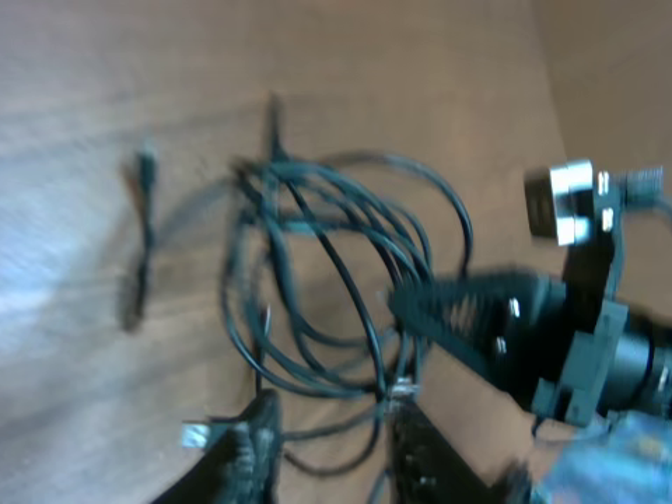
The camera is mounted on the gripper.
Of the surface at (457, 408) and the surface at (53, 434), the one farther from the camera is the surface at (457, 408).
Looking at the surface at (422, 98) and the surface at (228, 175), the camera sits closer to the surface at (228, 175).
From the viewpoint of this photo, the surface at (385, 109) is 513 mm away.
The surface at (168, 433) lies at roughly 315 mm from the camera.
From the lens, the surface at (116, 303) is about 304 mm away.
